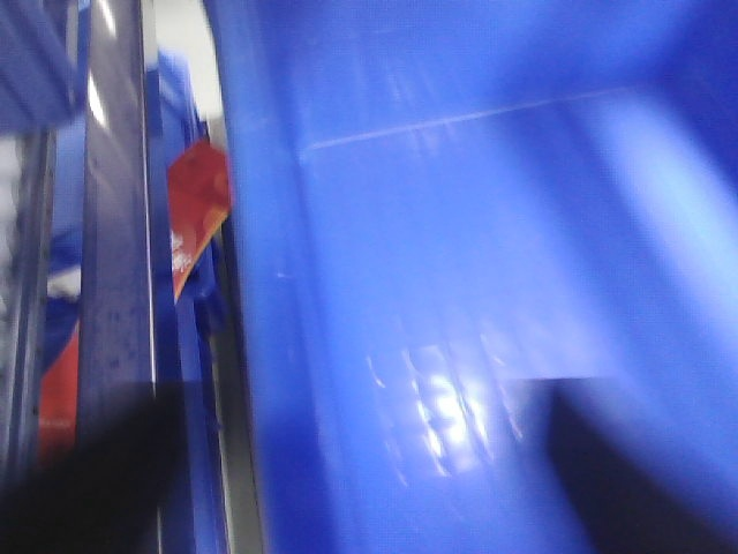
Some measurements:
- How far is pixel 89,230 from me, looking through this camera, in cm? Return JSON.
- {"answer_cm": 35.4}
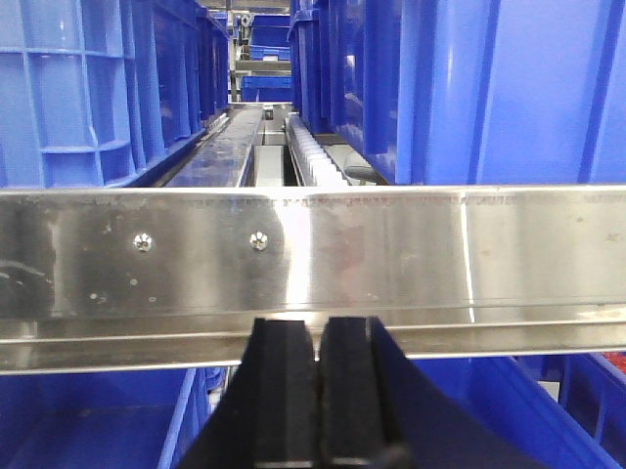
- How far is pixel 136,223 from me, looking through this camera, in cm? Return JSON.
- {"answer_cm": 23.9}
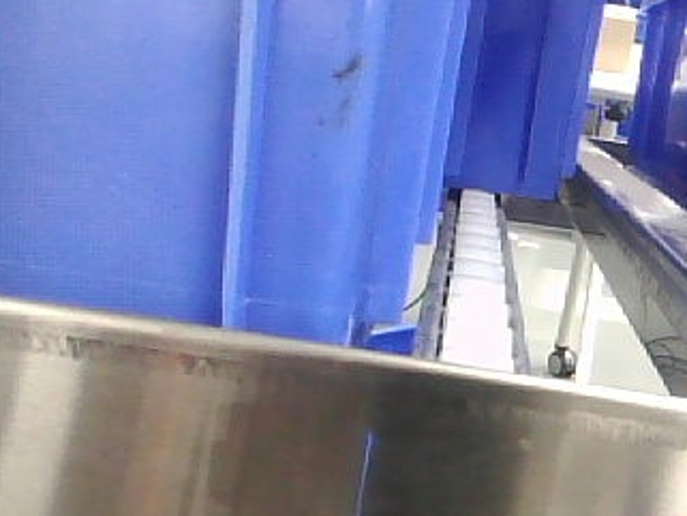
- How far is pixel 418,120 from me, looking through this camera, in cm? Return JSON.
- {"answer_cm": 25.8}
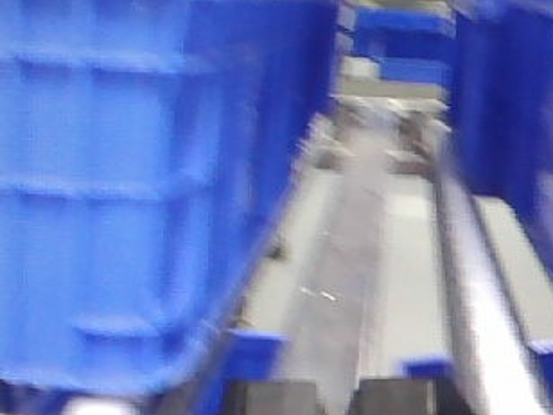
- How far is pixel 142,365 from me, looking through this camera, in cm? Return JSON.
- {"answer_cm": 35.6}
